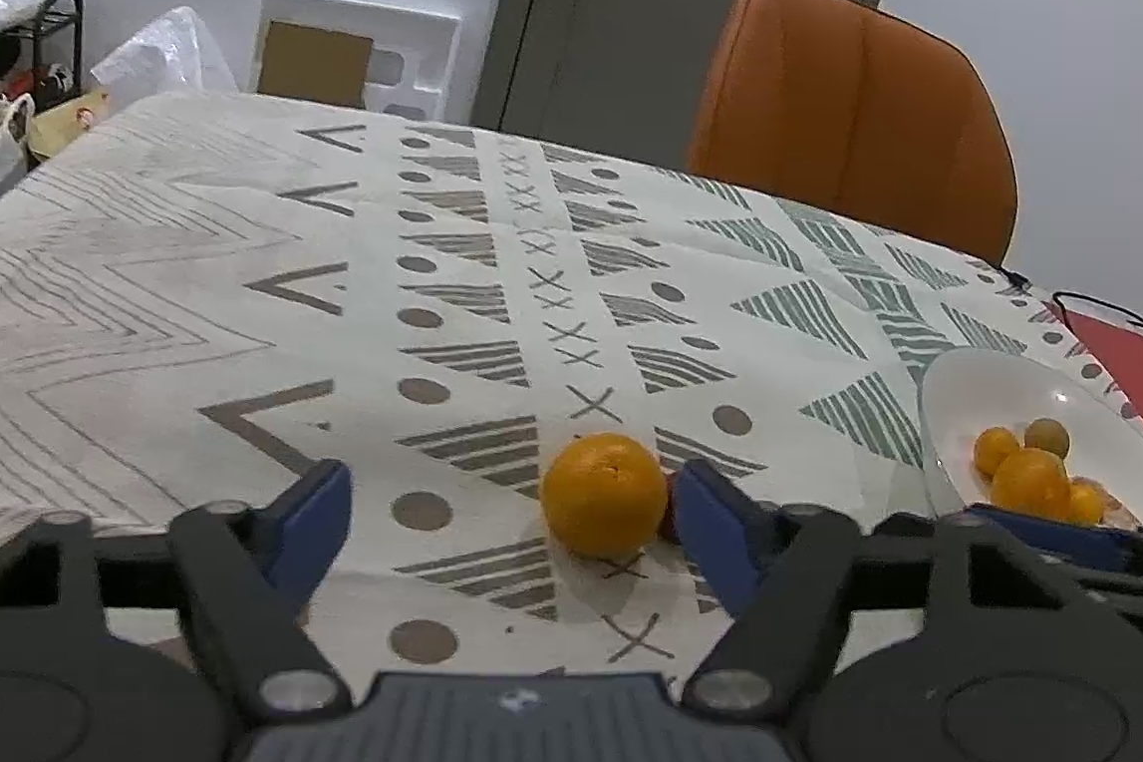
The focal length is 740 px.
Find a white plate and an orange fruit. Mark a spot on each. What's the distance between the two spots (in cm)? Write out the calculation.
White plate: pixel (970, 389), depth ≈ 31.2 cm
Orange fruit: pixel (604, 493), depth ≈ 20.9 cm
Offset across the image ≈ 19.6 cm
Depth offset = 31.2 - 20.9 = 10.3 cm
Straight-line distance = √(offset across the image² + depth offset²) = √(19.6² + 10.3²) = 22.1 cm
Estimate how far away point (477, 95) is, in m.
1.667
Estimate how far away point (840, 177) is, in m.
0.794
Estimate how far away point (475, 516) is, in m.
0.225
